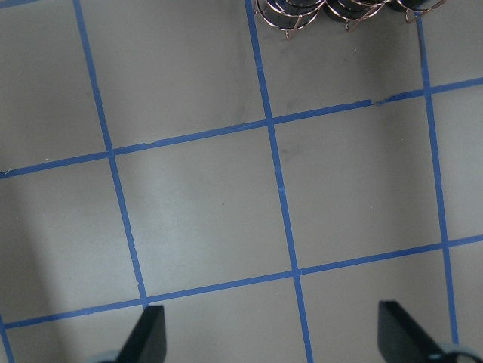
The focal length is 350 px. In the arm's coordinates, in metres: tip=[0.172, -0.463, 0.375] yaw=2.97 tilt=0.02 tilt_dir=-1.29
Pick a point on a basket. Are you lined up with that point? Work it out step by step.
Basket: pixel (332, 11)
Where the gripper would land: (254, 200)
Offset right in the picture ≈ 0.105 m
Offset up in the picture ≈ 0.258 m
Picture right, in the arm's axes = (cos(yaw), sin(yaw)) = (cos(2.97), sin(2.97)) = (-0.985, 0.171)
Picture up, in the arm's axes = (-sin(yaw), cos(yaw)) = (-0.171, -0.985)
Move = offset right * picture right + offset up * picture up = 0.105 * (-0.985, 0.171) + 0.258 * (-0.171, -0.985) = (-0.148, -0.236) m
Target = tip + move = (0.172, -0.463) + (-0.148, -0.236) = (0.024, -0.699) m
Length of the move = sqrt((-0.148)^2 + (-0.236)^2) = 0.279 m
Lined up (within 0.02 m)? 0.279 >= 0.02, so no
